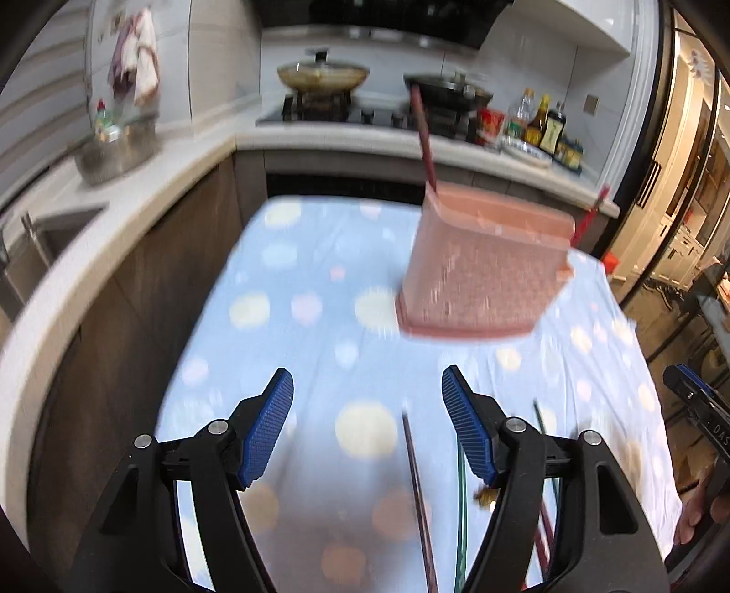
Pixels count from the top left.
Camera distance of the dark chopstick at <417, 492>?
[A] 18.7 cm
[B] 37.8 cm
A

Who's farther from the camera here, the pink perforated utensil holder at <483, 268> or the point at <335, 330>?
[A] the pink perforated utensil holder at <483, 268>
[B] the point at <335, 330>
B

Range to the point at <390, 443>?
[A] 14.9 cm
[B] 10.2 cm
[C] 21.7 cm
C

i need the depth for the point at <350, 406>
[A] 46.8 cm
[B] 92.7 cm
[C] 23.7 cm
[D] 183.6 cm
C

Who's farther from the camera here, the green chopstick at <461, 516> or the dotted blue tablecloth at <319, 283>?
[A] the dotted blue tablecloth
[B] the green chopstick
A

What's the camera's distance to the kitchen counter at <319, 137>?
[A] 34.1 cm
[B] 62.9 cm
B

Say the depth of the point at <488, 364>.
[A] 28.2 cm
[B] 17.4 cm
A

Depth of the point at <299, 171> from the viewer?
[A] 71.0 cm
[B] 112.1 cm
A

